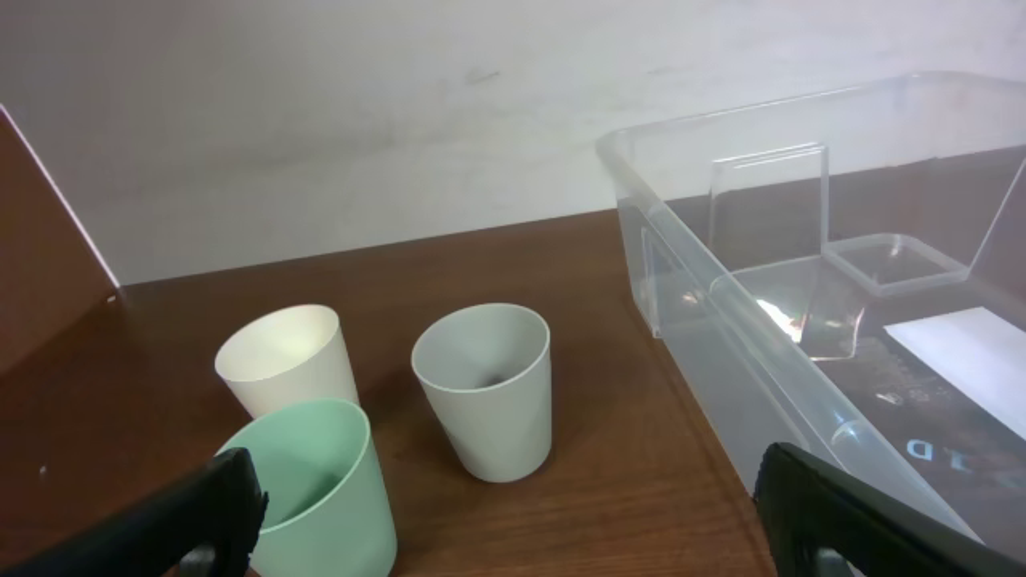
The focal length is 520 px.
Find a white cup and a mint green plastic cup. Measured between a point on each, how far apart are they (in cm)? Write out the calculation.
White cup: at (483, 369), depth: about 33.2 cm
Mint green plastic cup: at (329, 529), depth: about 21.4 cm
Difference in the image plane: about 7.5 cm
Depth difference = 33.2 - 21.4 = 11.8 cm
Total distance = sqrt(difference in the image plane^2 + depth difference^2) = sqrt(7.5^2 + 11.8^2) = 14.0 cm
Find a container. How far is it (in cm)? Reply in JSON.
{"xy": [821, 207], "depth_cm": 42.8}
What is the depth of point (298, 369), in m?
0.297
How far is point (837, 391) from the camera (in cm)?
14.6
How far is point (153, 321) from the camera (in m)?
0.570
